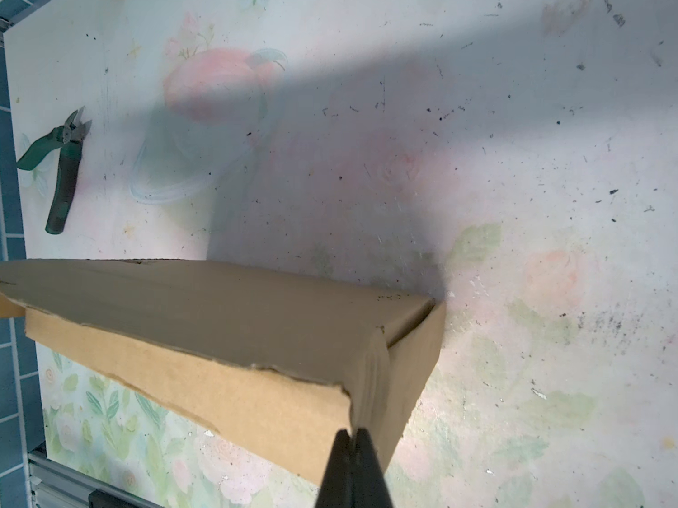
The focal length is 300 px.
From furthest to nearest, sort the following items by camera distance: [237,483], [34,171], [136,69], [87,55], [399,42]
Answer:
[34,171], [87,55], [136,69], [237,483], [399,42]

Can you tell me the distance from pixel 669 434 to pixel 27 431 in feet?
3.11

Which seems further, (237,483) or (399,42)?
(237,483)

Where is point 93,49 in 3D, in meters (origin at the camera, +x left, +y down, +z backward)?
(0.345, -0.268, -0.460)

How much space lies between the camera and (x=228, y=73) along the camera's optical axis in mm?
361

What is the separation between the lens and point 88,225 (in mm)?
481

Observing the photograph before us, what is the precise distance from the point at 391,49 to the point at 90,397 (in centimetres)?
63.3

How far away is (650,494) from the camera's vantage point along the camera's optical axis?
0.678 ft

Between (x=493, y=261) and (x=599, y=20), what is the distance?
0.570 feet

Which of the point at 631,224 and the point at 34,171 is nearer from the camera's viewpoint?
the point at 631,224

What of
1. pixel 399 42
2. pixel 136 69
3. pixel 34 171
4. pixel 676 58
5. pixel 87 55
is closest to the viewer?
pixel 676 58

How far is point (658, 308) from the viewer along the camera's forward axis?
20.6cm

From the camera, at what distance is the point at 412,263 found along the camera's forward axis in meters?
0.28

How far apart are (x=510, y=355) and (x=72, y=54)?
0.68 metres

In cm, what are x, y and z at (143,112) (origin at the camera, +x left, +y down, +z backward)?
(25.5, -17.2, -42.0)

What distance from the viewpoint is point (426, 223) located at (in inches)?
10.66

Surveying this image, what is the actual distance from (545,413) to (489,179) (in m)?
0.18

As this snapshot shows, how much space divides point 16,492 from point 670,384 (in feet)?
3.23

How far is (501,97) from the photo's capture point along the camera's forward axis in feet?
0.81

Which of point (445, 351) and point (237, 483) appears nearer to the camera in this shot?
point (445, 351)

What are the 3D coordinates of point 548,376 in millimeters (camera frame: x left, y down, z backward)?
(-167, 92, -233)

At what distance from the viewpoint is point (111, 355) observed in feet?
0.55

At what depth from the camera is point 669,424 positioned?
20.3 cm
